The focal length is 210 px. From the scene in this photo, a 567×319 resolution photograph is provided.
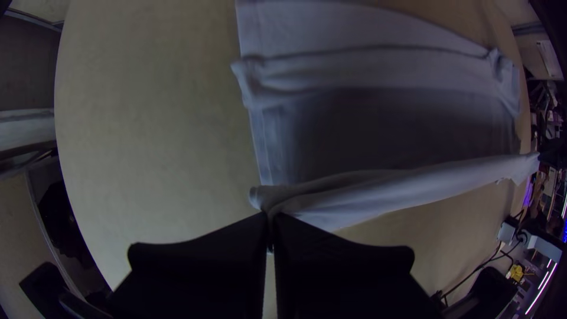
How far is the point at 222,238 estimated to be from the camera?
0.200ft

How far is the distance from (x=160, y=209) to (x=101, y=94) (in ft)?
0.503

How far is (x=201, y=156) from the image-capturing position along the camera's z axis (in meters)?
0.185

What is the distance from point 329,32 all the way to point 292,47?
0.041 m

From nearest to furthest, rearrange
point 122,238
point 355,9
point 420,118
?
point 355,9, point 420,118, point 122,238

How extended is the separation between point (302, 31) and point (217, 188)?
0.167 m

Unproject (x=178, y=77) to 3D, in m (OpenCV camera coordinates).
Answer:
(-0.088, -0.080, 0.169)

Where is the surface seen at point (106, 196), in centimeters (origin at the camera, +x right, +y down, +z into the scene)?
(-20.0, 4.2, 18.6)

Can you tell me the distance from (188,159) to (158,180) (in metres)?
0.043

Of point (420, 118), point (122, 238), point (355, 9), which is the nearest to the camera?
point (355, 9)

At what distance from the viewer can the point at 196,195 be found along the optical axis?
0.626 feet

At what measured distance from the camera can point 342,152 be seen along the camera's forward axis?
0.179 meters

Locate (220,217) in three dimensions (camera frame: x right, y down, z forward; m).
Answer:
(-0.050, 0.055, 0.195)

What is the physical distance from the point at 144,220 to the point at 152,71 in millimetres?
161

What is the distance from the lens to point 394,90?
167mm

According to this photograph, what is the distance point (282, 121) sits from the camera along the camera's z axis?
174 millimetres

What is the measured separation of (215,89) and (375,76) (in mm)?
152

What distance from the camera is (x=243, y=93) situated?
0.171 m

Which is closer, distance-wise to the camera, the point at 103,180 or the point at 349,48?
the point at 349,48

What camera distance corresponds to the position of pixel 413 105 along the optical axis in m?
0.169

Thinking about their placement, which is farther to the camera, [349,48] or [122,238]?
[122,238]

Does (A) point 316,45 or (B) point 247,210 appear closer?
(A) point 316,45

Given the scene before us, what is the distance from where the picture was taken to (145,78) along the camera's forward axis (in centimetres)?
16.5
